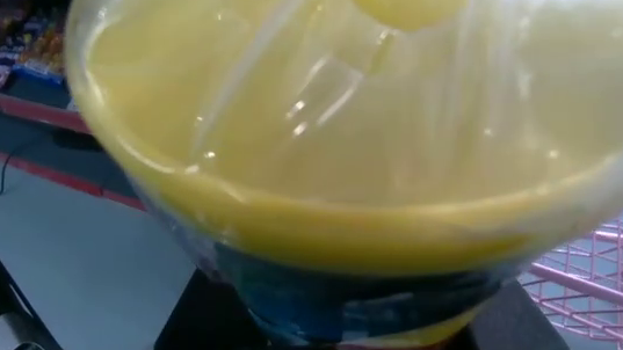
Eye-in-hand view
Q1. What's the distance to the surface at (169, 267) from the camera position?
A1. Approx. 1133 mm

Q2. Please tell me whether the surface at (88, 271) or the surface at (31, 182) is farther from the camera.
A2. The surface at (31, 182)

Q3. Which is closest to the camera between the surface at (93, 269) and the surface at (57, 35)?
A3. The surface at (57, 35)

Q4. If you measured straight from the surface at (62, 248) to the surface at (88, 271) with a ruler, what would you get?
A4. Approx. 149 mm

